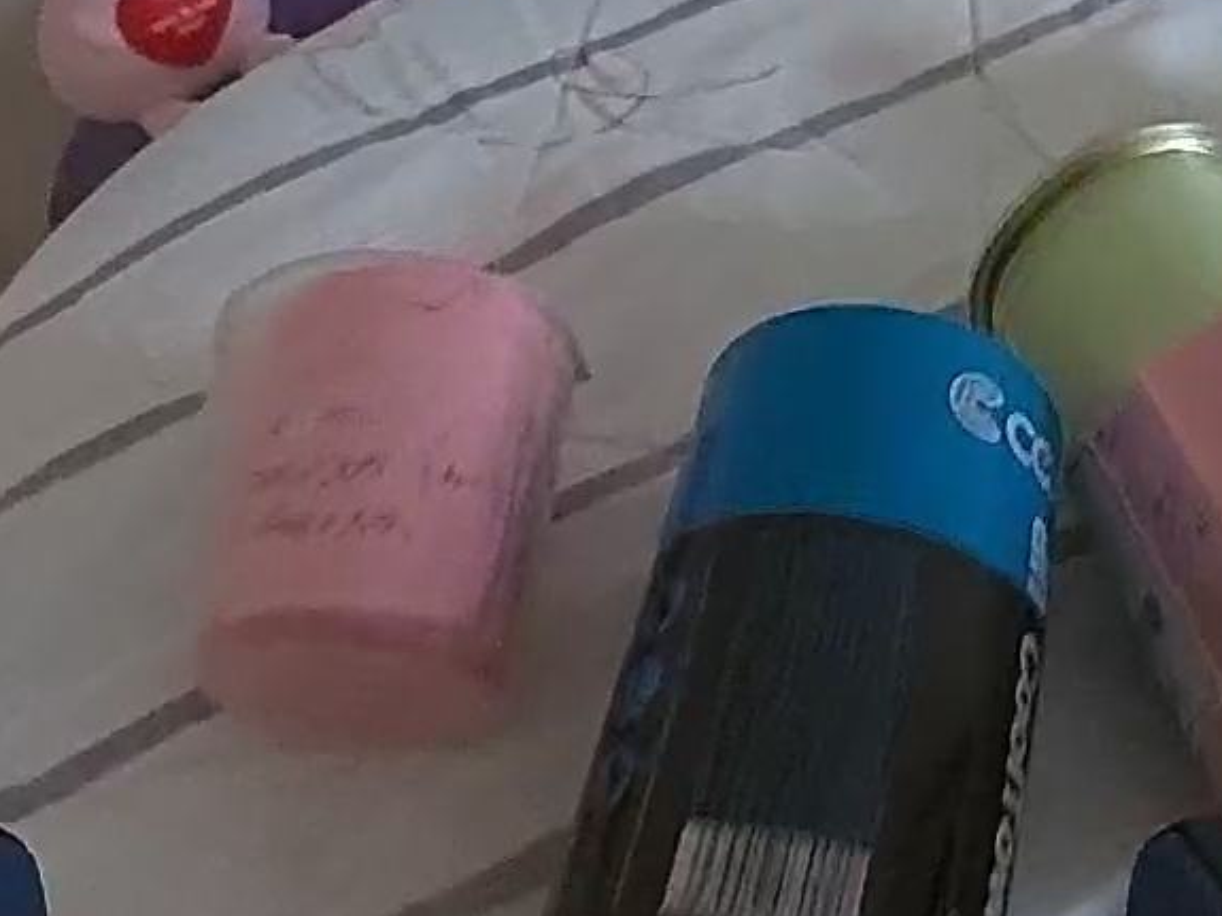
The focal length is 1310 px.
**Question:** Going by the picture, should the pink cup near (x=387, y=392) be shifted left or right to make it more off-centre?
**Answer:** Left

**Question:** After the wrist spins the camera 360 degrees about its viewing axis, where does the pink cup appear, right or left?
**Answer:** Left

